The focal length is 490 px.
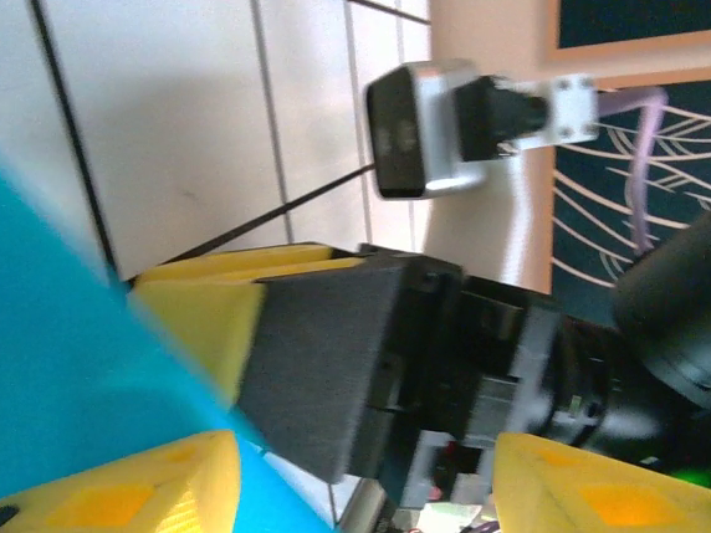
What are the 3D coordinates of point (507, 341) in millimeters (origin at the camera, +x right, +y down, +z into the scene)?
(39, 19, 125)

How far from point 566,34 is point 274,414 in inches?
19.10

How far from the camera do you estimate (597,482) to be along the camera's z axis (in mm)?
70

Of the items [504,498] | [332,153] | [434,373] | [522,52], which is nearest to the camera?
[504,498]

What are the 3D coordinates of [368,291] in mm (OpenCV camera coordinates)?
(3, 6, 124)

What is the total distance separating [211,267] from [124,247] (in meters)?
0.026

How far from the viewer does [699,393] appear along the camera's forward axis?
15.2 cm

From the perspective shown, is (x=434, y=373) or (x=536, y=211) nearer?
(x=434, y=373)

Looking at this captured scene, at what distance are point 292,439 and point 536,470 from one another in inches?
2.62

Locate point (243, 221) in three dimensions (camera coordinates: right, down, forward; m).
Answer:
(-0.046, -0.018, 0.201)

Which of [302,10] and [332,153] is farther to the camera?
[332,153]

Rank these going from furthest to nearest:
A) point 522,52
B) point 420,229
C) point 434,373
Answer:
1. point 522,52
2. point 420,229
3. point 434,373

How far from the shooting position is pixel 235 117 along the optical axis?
0.639ft

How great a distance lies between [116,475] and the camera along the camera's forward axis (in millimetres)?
72

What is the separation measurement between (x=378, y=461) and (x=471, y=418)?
0.107ft

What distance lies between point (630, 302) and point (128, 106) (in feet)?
0.568

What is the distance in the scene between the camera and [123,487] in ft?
0.232

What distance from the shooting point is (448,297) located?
0.138 meters

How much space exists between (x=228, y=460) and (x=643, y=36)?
1.715ft

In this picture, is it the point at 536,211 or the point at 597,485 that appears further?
the point at 536,211

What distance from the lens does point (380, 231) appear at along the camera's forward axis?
0.354 meters

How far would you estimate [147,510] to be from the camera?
0.064 meters

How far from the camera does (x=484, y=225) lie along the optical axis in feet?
0.525
